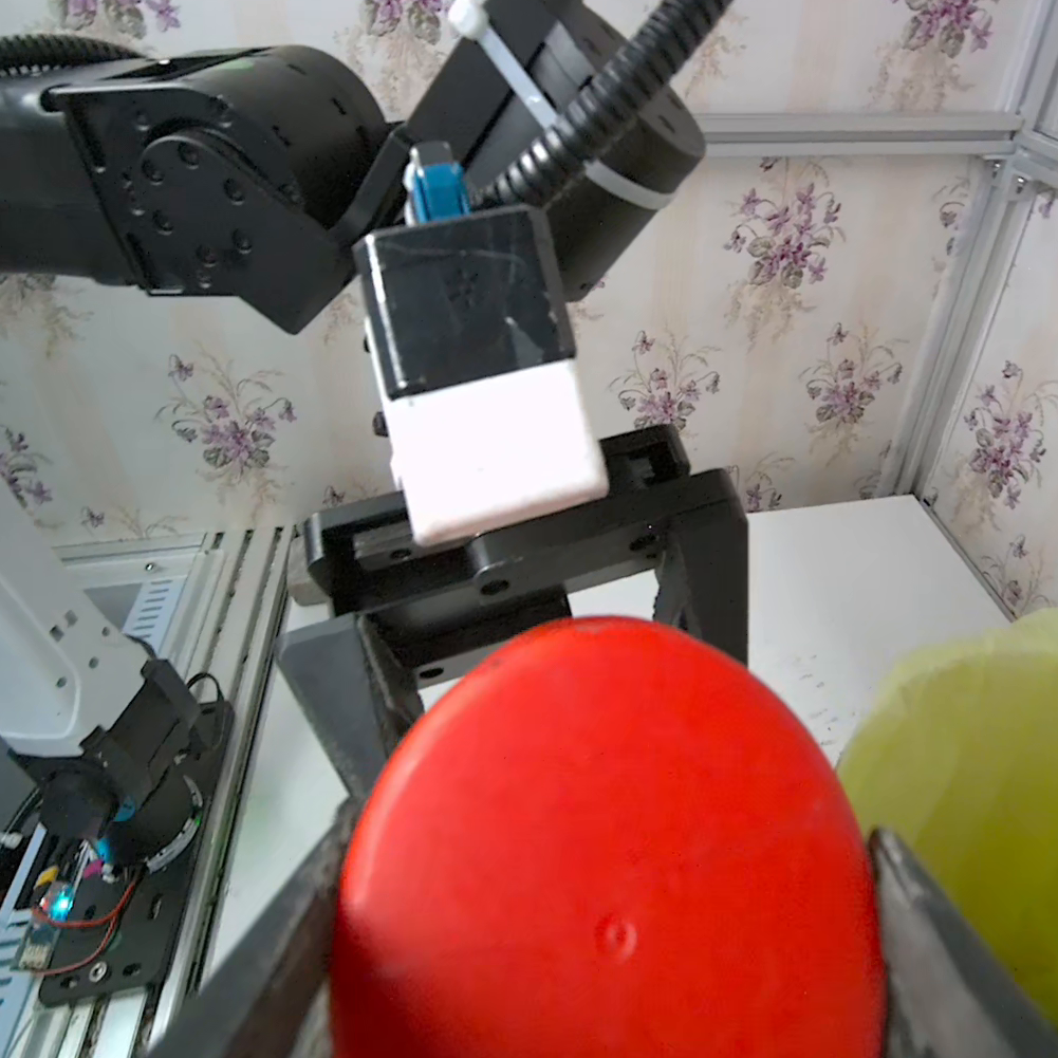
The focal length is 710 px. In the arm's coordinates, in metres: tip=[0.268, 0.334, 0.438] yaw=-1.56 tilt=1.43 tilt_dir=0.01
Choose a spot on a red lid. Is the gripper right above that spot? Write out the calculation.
Red lid: pixel (605, 926)
Spot straight below the gripper: (620, 867)
Gap right in the picture ~ -0.003 m
Gap up in the picture ~ -0.013 m
Picture right, in the arm's axes = (cos(yaw), sin(yaw)) = (cos(-1.56), sin(-1.56)) = (0.011, -1.000)
Picture up, in the arm's axes = (-sin(yaw), cos(yaw)) = (1.000, 0.011)
Move = gap right * picture right + gap up * picture up = -0.003 * (0.011, -1.000) + (-0.013) * (1.000, 0.011) = (-0.013, 0.003) m
New position = tip + move = (0.268, 0.334) + (-0.013, 0.003) = (0.255, 0.337) m
Length of the move = sqrt((-0.013)**2 + 0.003**2) = 0.013 m
Lined up (within 0.02 m)? 0.013 < 0.02, so yes
